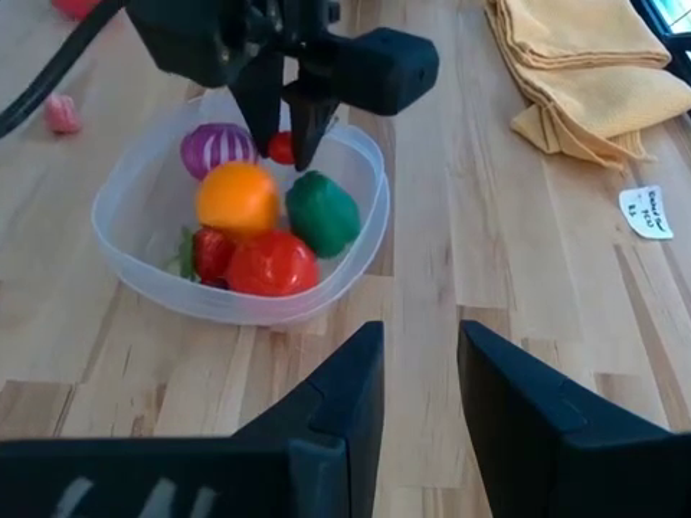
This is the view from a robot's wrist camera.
Query: Pixel x=117, y=400 vs pixel x=7, y=203, which is nearer the lens?
Result: Pixel x=117, y=400.
Query: Distance to pixel x=310, y=130 exceeds distance to pixel x=477, y=441 by how much? Give it in inches.
Result: 8.7 inches.
Query: Pixel x=593, y=276 — depth? Give it in inches.
Result: 13.4 inches.
Query: How much distance separates the camera from pixel x=435, y=405? Give it in inches.
Result: 11.0 inches.
Query: Report the depth value at pixel x=408, y=213. Give it in inches.
Result: 14.3 inches.
Query: Find the distance between pixel x=477, y=441 and pixel x=7, y=203. Give it in inches.
Result: 14.7 inches.
